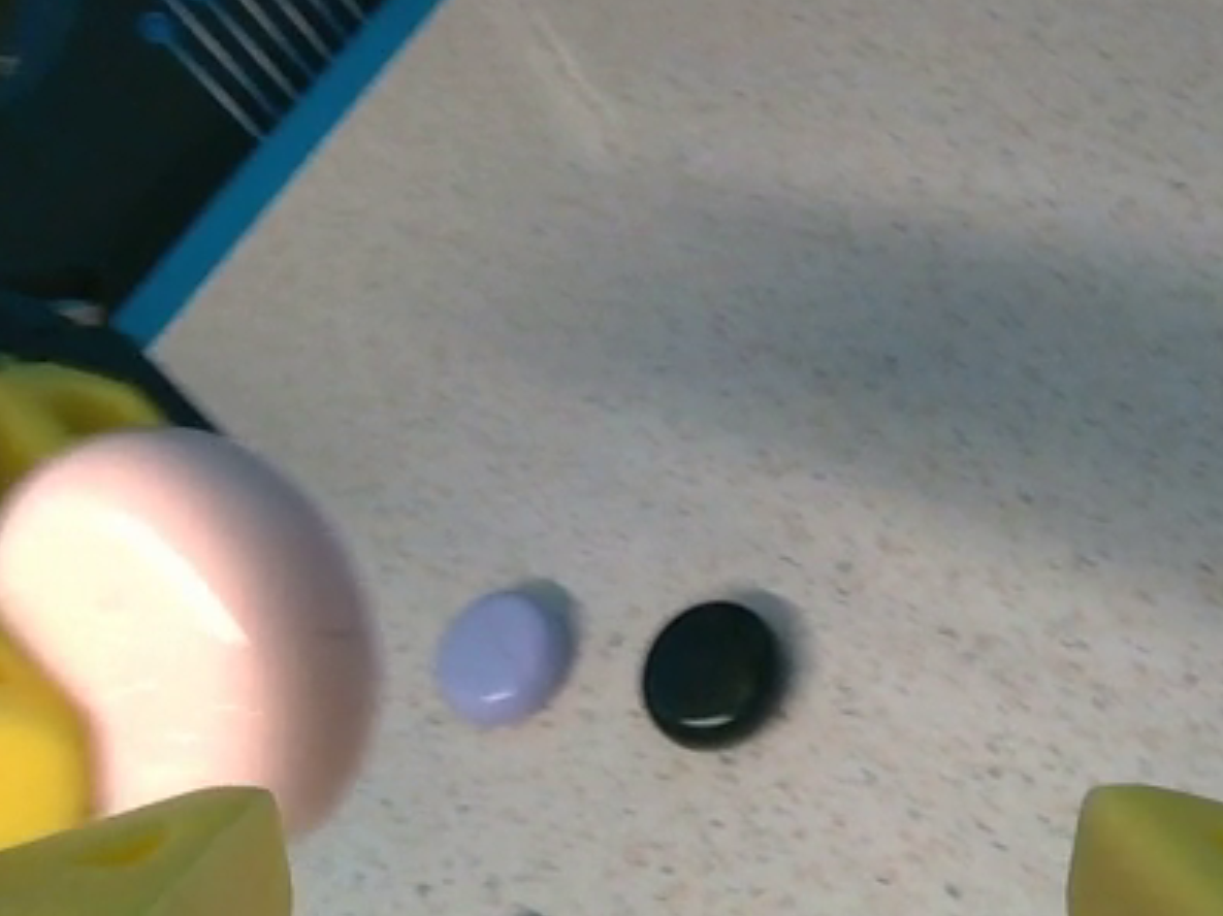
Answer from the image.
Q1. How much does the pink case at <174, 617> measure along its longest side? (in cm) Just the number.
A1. 4.6

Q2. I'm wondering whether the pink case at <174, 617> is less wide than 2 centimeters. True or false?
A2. false

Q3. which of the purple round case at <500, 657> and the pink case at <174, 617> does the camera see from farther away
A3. purple round case

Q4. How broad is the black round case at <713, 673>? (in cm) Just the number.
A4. 4.7

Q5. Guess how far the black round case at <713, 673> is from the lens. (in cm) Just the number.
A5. 38.3

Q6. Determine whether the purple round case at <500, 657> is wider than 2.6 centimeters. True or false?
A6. true

